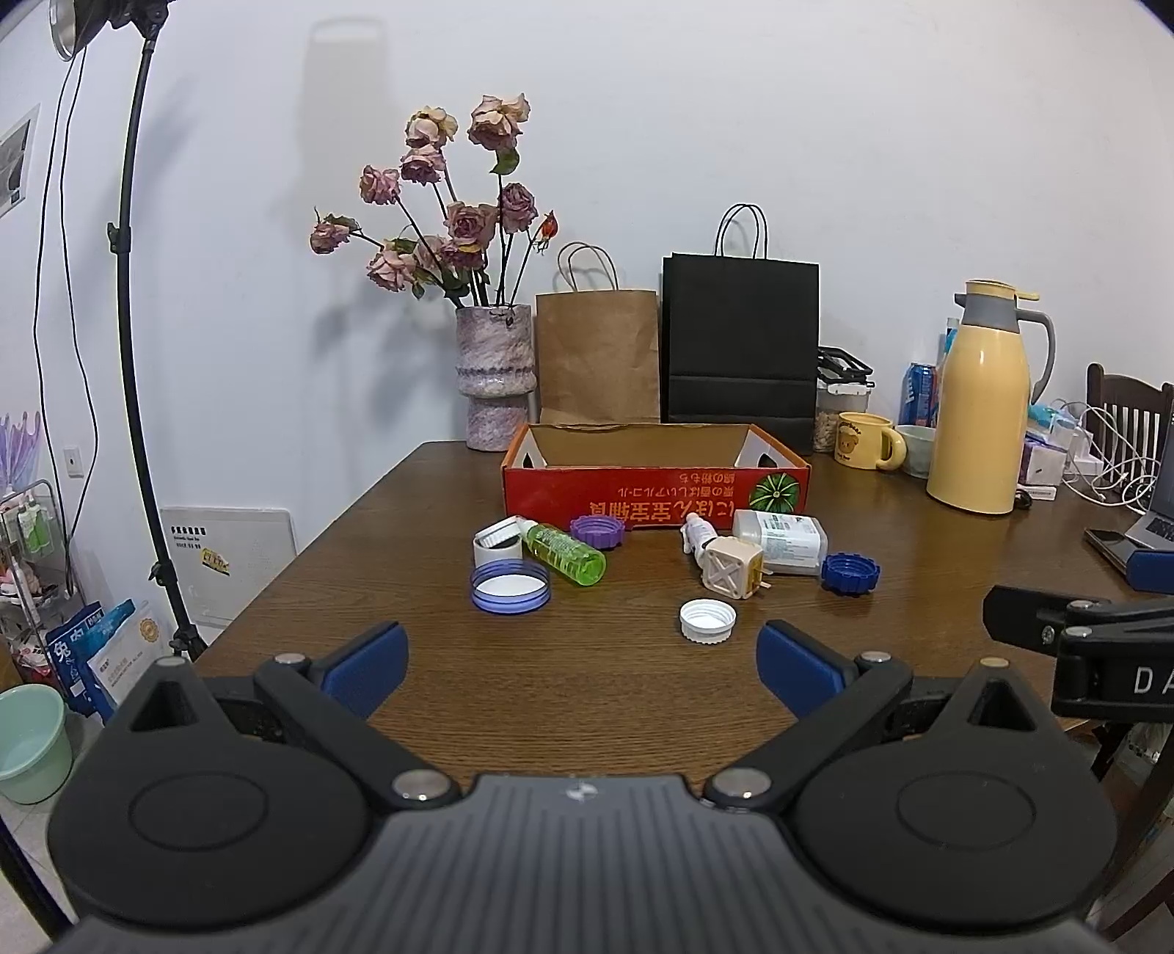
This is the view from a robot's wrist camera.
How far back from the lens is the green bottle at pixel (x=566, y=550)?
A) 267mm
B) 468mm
B) 468mm
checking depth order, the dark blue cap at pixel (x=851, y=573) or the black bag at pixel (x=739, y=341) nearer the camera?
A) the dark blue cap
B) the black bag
A) the dark blue cap
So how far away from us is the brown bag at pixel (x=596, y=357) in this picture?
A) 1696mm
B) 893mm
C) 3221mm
B) 893mm
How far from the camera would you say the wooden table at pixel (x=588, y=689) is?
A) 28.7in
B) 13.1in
B) 13.1in
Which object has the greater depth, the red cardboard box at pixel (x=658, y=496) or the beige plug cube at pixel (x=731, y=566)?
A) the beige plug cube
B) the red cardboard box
B) the red cardboard box
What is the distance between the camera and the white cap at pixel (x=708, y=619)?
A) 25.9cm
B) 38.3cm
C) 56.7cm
B) 38.3cm
